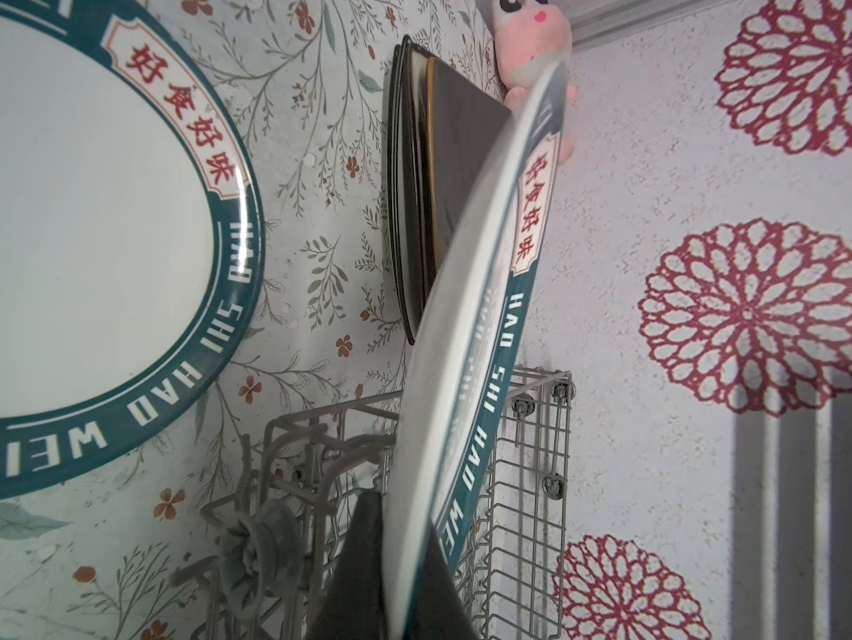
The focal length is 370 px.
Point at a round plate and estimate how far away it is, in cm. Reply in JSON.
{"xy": [68, 209], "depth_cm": 14.1}
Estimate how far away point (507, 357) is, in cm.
20.3
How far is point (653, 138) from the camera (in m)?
0.491
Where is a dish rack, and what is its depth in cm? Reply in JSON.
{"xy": [529, 597], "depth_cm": 51.8}
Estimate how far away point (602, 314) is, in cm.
50.7
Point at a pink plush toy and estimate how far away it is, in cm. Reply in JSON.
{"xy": [532, 28], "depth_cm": 45.1}
